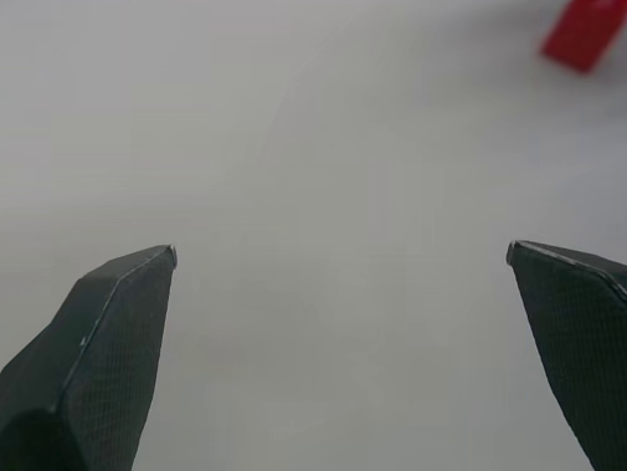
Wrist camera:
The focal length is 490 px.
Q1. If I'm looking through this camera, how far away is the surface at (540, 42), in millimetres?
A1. 284mm from the camera.

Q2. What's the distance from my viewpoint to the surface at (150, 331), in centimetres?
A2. Roughly 8.5cm from the viewpoint.

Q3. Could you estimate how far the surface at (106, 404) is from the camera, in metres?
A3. Roughly 0.065m from the viewpoint.

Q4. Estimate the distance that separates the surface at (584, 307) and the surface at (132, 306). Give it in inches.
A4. About 2.8in, straight-line.

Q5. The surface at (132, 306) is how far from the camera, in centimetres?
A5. 7.5cm from the camera.

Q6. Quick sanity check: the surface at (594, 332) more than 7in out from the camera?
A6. No

